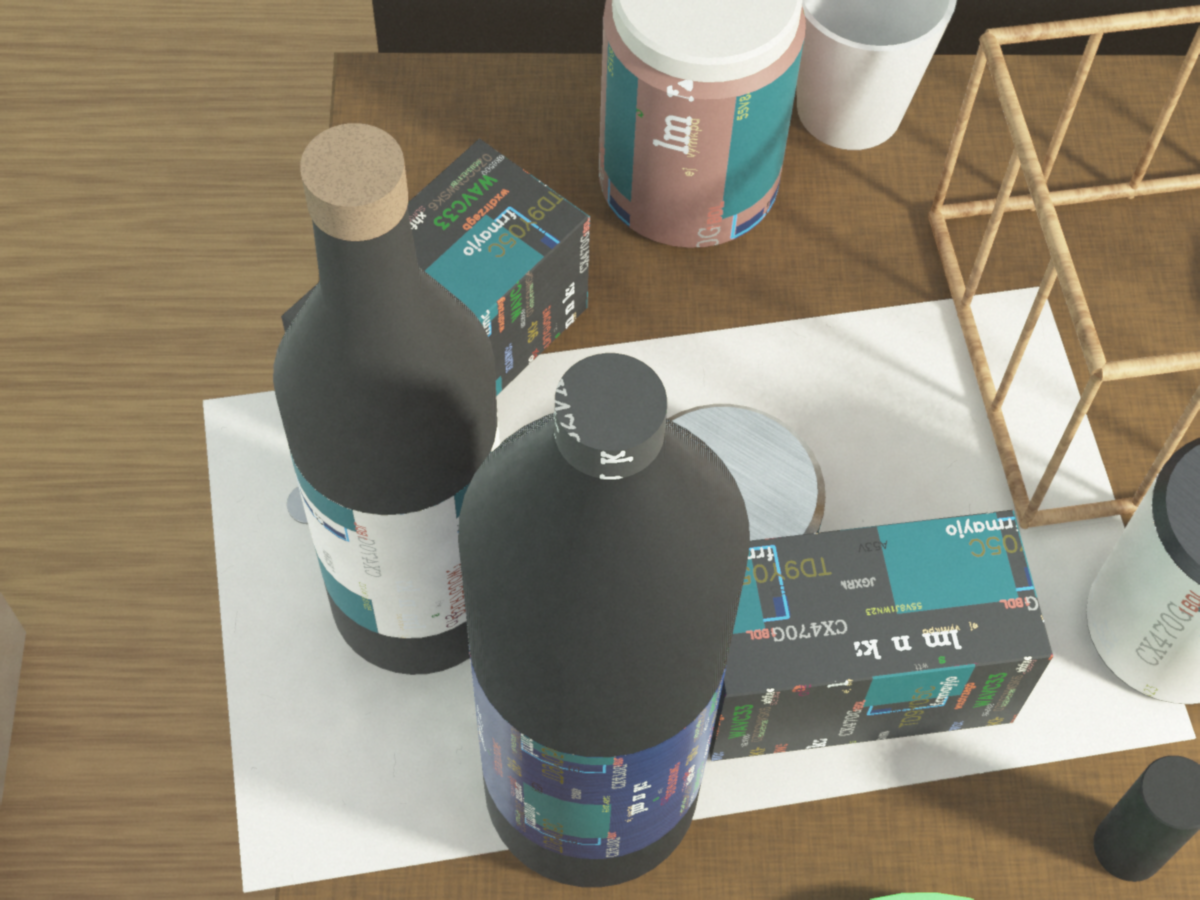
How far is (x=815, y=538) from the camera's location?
74.2cm

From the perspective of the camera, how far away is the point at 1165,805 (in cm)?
69.7

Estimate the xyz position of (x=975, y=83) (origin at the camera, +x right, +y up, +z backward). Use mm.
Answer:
(163, 159, -816)

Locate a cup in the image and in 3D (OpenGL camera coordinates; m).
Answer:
[862,77], at (0.121, 0.172, -0.868)

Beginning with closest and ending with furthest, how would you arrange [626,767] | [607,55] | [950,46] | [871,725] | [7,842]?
1. [626,767]
2. [871,725]
3. [607,55]
4. [950,46]
5. [7,842]

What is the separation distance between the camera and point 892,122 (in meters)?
0.916

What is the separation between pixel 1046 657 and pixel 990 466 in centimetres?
14.3

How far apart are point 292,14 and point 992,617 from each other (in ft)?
4.659

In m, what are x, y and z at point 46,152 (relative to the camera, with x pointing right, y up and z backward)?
(-0.550, 0.296, -1.870)

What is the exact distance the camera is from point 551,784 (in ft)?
2.119

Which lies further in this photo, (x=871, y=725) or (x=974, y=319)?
(x=974, y=319)

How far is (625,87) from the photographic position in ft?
2.670

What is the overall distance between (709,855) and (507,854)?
0.267 feet

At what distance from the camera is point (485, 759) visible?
69.4cm

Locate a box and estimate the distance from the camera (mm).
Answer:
(880, 636), 723 mm

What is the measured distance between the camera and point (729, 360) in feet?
2.847

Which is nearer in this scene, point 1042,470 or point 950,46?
point 1042,470

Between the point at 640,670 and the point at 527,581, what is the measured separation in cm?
4.4

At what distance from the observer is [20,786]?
1559mm
